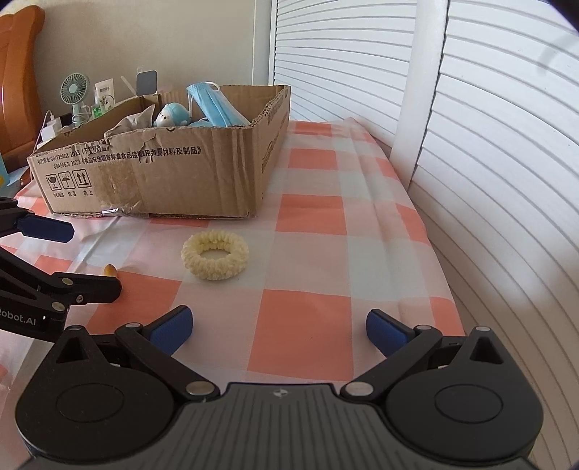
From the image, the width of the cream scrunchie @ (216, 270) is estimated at 5 cm.
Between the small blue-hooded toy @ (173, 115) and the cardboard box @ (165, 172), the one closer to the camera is the cardboard box.
